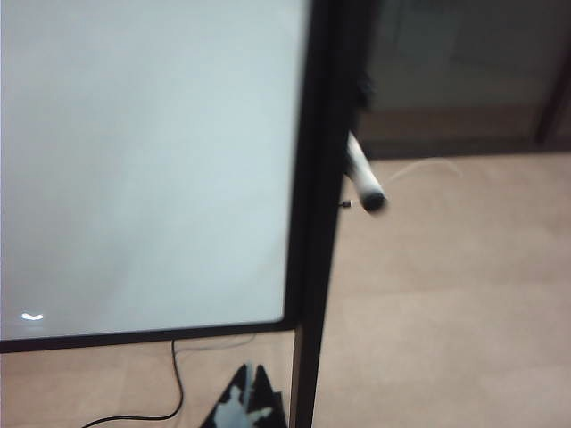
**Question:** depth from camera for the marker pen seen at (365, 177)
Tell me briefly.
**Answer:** 265 mm or so.

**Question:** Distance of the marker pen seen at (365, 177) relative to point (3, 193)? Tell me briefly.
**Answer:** Roughly 240 mm in a straight line.

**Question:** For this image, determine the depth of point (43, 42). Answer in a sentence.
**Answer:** I'd say 223 mm.

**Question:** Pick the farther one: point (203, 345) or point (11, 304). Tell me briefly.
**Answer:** Point (203, 345).

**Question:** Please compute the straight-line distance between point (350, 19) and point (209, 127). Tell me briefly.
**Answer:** roughly 106 mm

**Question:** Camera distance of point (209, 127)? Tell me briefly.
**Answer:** Roughly 262 mm from the viewpoint.

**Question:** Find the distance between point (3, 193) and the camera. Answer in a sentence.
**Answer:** Point (3, 193) sits about 270 mm away.

